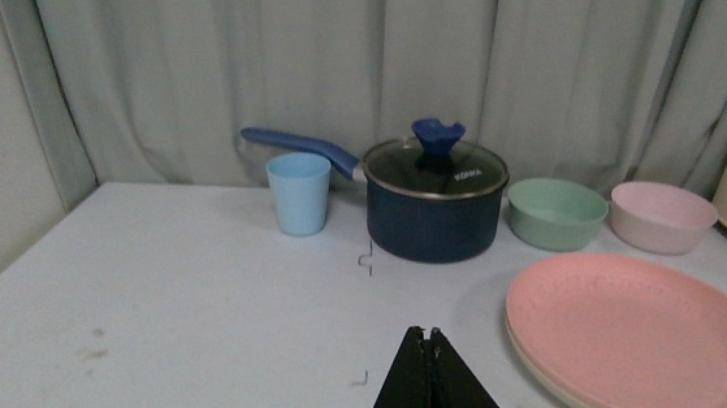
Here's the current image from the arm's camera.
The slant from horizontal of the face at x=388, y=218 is 84°.
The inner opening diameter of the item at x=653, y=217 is 11.7 cm.
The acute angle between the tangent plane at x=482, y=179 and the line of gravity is 78°.
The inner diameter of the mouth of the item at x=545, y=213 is 11.7 cm.
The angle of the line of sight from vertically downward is 62°.
